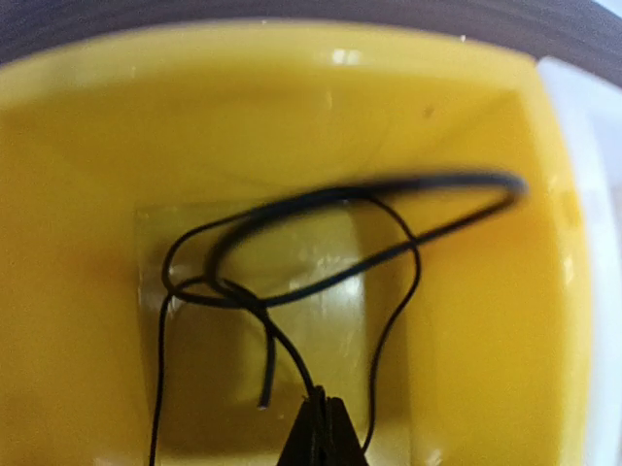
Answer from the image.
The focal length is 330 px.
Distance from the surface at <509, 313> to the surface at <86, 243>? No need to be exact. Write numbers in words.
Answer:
ten centimetres
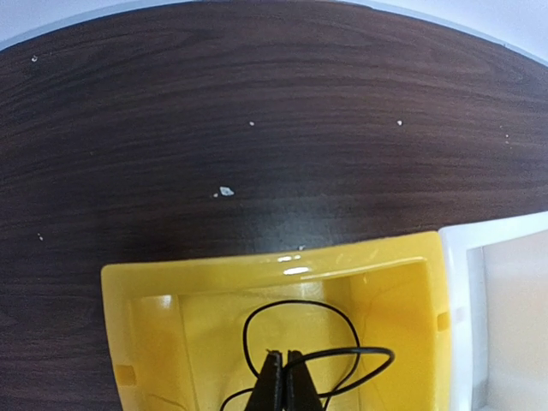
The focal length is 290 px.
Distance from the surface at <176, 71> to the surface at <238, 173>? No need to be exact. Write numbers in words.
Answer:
nine centimetres
